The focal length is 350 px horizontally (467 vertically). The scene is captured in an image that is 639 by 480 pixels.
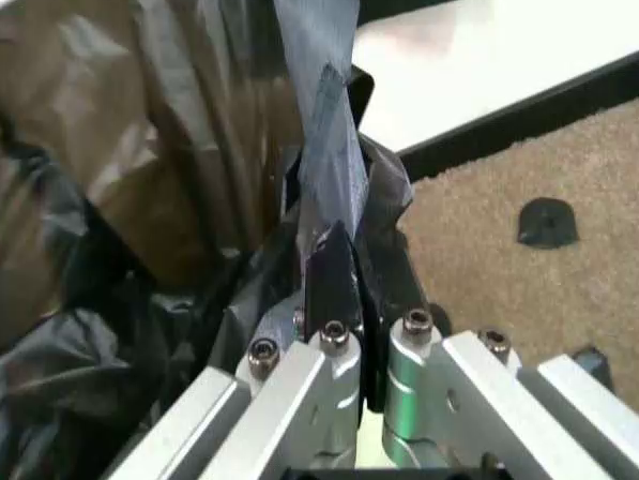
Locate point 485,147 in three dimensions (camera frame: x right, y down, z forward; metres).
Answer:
(0.239, -0.101, 0.509)

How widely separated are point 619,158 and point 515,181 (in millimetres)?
114

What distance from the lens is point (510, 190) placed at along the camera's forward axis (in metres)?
0.481

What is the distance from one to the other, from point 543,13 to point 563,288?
0.768 feet

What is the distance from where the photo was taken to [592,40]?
1.352ft

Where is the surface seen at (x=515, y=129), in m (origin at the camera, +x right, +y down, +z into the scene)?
(0.272, -0.116, 0.488)

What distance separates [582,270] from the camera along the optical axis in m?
0.399

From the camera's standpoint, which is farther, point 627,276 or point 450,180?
point 450,180

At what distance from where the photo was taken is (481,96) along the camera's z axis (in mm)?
461

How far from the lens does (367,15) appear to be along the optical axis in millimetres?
400

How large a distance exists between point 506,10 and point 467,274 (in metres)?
0.235

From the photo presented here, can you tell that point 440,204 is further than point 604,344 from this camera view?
Yes

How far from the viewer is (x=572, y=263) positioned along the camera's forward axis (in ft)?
1.338

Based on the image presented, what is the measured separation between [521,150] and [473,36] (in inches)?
6.26

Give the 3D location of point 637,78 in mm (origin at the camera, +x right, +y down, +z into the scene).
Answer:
(393, -149, 437)

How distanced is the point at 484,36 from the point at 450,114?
0.086 metres

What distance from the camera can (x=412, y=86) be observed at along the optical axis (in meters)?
0.455

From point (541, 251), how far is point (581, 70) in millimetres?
177

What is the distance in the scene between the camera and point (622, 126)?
1.476 ft

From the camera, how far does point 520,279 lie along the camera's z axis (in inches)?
16.60

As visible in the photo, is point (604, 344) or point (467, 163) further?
point (467, 163)
